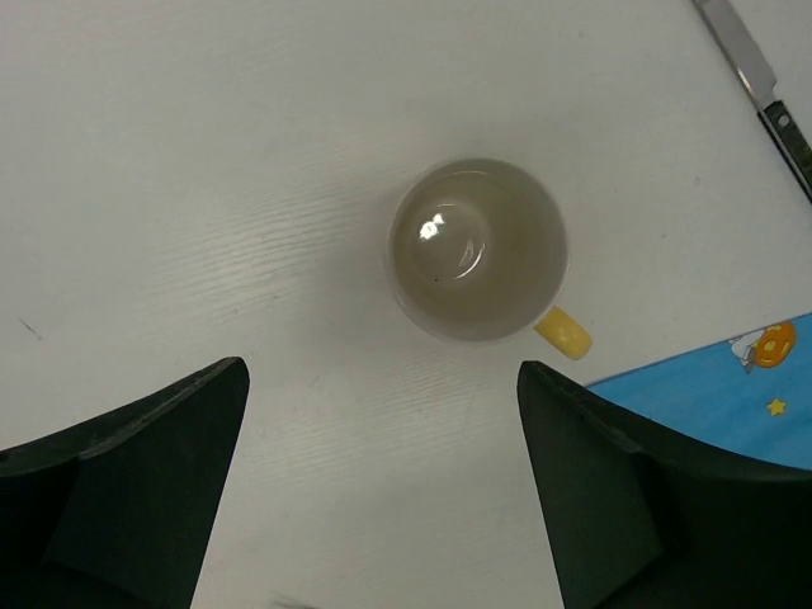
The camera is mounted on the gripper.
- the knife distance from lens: 0.293 meters
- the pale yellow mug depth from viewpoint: 0.303 meters
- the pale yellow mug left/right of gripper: Right
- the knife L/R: Right
